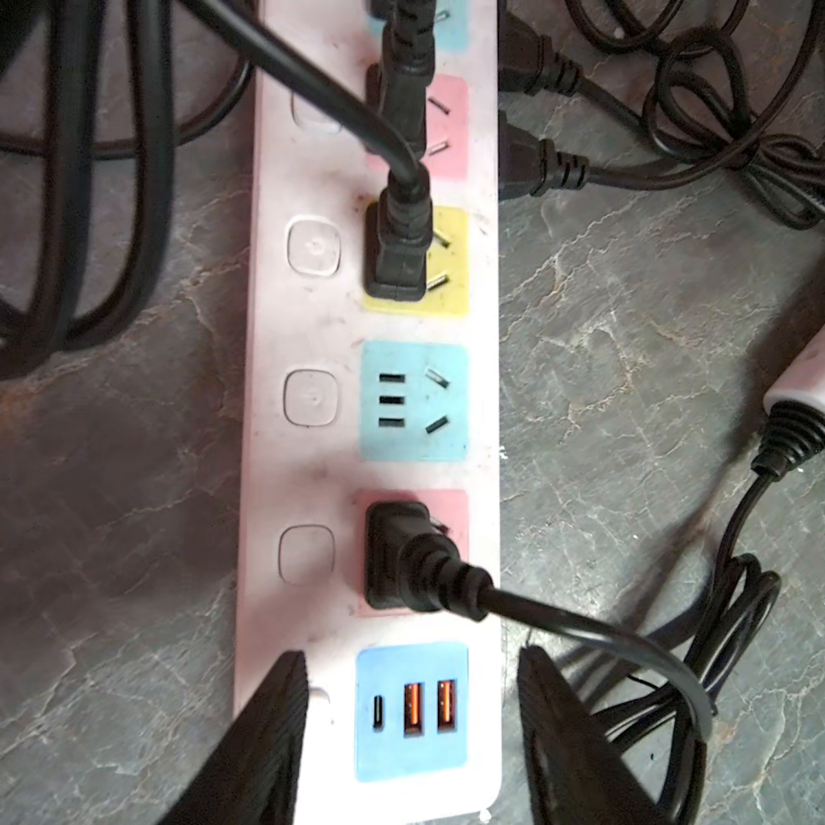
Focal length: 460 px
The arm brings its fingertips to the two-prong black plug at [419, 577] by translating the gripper 0.2 centimetres to the right, 0.8 centimetres up and 1.6 centimetres forward.
